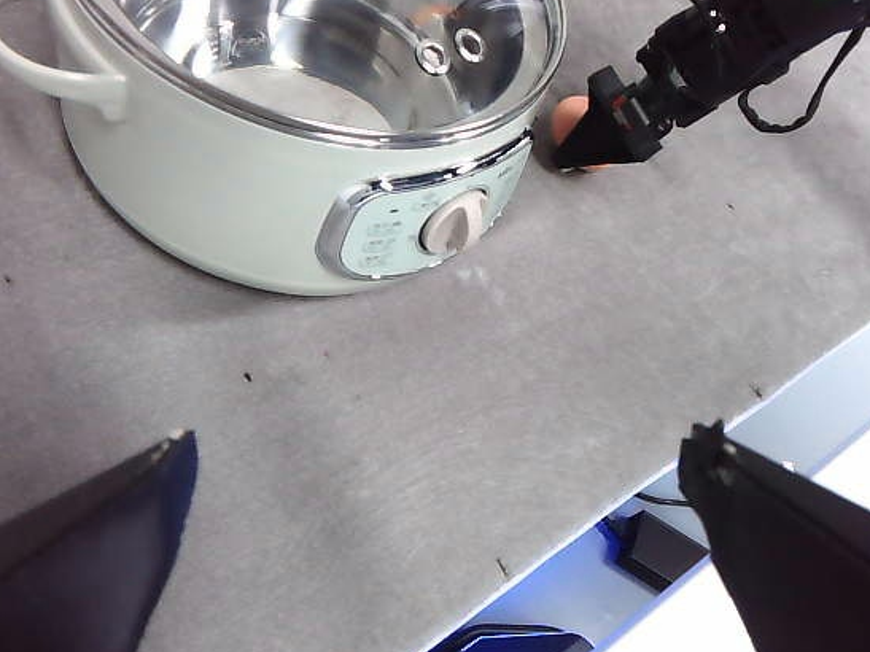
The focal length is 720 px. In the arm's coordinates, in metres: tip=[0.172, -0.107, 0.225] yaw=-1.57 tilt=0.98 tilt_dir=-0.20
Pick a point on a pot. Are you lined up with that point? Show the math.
Pot: pixel (355, 145)
Where the gripper would land if lowered vertically: (297, 647)
Error right in the picture ≈ -0.011 m, ignoring height (the point only appears right of the landing spot because of the viewpoint)
Error up in the picture ≈ 0.163 m
Picture right, in the arm's axes = (cos(yaw), sin(yaw)) = (cos(-1.57), sin(-1.57)) = (0.001, -1.000)
Picture up, in the arm's axes = (-sin(yaw), cos(yaw)) = (1.000, 0.001)
Move = error right * picture right + error up * picture up = -0.011 * (0.001, -1.000) + 0.163 * (1.000, 0.001) = (0.163, 0.011) m
New position = tip + move = (0.172, -0.107) + (0.163, 0.011) = (0.335, -0.096) m
Distance to move = sqrt(0.163^2 + 0.011^2) = 0.163 m
Lined up (within 0.02 m)? 0.163 >= 0.02, so no
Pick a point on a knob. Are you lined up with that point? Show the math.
Knob: pixel (454, 226)
Where the gripper would land if lowered vertically: (297, 647)
Error right in the picture ≈ 0.045 m
Error up in the picture ≈ 0.175 m
Picture right, in the arm's axes = (cos(yaw), sin(yaw)) = (cos(-1.57), sin(-1.57)) = (0.001, -1.000)
Picture up, in the arm's axes = (-sin(yaw), cos(yaw)) = (1.000, 0.001)
Move = error right * picture right + error up * picture up = 0.045 * (0.001, -1.000) + 0.175 * (1.000, 0.001) = (0.175, -0.045) m
New position = tip + move = (0.172, -0.107) + (0.175, -0.045) = (0.347, -0.152) m
Distance to move = sqrt(0.175^2 + (-0.045)^2) = 0.181 m
Lined up (within 0.02 m)? 0.181 >= 0.02, so no
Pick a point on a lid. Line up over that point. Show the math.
Lid: pixel (419, 38)
Where the gripper would land if lowered vertically: (297, 647)
Error right in the picture ≈ 0.028 m
Error up in the picture ≈ 0.328 m
Picture right, in the arm's axes = (cos(yaw), sin(yaw)) = (cos(-1.57), sin(-1.57)) = (0.001, -1.000)
Picture up, in the arm's axes = (-sin(yaw), cos(yaw)) = (1.000, 0.001)
Move = error right * picture right + error up * picture up = 0.028 * (0.001, -1.000) + 0.328 * (1.000, 0.001) = (0.328, -0.028) m
New position = tip + move = (0.172, -0.107) + (0.328, -0.028) = (0.500, -0.135) m
Distance to move = sqrt(0.328^2 + (-0.028)^2) = 0.329 m
Lined up before the move (within 0.02 m)? 0.329 >= 0.02, so no
